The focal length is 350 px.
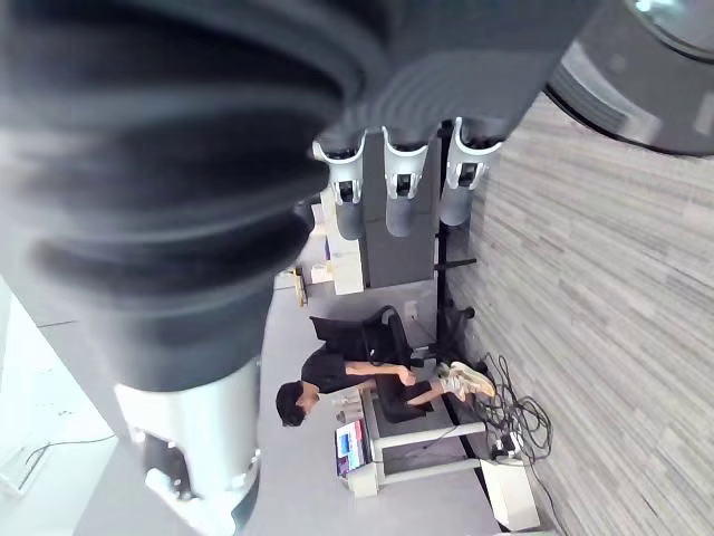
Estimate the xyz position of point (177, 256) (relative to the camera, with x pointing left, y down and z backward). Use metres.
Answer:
(0.030, -0.005, -0.065)

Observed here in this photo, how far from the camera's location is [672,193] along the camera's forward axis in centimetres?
82.2

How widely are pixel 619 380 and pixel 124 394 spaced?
1357mm

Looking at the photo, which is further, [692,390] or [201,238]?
[692,390]

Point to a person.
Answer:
(335,374)

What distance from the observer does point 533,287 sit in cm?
145.3

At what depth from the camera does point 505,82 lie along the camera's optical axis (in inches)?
2.98

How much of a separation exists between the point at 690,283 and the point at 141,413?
113.3 centimetres

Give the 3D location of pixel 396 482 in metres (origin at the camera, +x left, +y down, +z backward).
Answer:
(-0.331, 1.161, -2.074)

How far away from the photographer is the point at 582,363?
1.221m

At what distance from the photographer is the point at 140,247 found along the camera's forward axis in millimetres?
62

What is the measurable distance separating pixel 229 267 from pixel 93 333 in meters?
0.034

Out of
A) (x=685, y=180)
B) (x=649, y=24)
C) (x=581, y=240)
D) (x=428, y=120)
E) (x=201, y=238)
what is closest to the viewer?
(x=201, y=238)

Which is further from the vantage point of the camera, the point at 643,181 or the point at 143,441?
the point at 643,181

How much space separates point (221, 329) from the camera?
3.08 inches

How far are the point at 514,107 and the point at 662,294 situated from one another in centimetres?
111.9

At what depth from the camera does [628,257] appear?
3.172 feet

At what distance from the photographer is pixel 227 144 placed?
0.055 m
